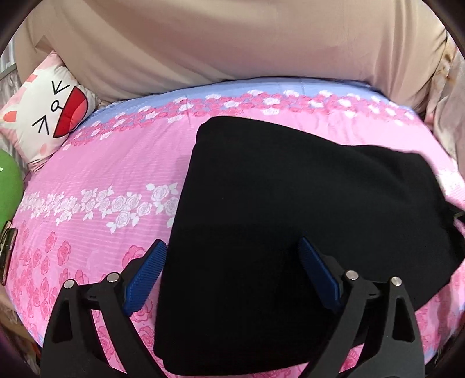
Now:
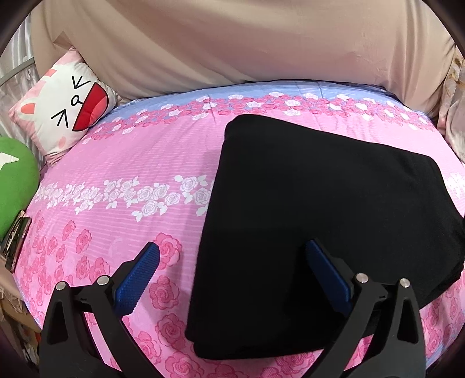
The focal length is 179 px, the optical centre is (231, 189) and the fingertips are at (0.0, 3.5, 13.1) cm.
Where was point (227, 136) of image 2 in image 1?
[199, 140]
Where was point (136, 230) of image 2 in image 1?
[110, 242]
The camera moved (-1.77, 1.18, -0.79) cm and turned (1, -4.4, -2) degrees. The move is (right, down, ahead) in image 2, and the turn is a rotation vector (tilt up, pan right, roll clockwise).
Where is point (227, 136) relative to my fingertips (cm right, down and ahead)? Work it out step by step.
Same point in image 1: (199, 140)
Lens distortion: too large to triangulate
Depth ≈ 20.0 cm
Right of the camera ≈ -0.4 cm
Down from the camera ≈ -6.1 cm
From the fingertips = (right, down, depth) - fingertips = (-0.4, -6.1, 20.0) - (0.0, 3.5, 13.1) = (-0.4, -9.6, 6.9) cm
Between the fingers? no
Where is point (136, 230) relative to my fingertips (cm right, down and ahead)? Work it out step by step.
Same point in image 1: (110, 242)
Lens distortion: too large to triangulate
Depth ≈ 18.1 cm
Right of the camera ≈ -10.9 cm
Down from the camera ≈ 4.7 cm
From the fingertips = (right, down, depth) - fingertips = (-10.9, 4.7, 18.1) - (0.0, 3.5, 13.1) = (-10.9, 1.2, 5.0) cm
Between the fingers? no
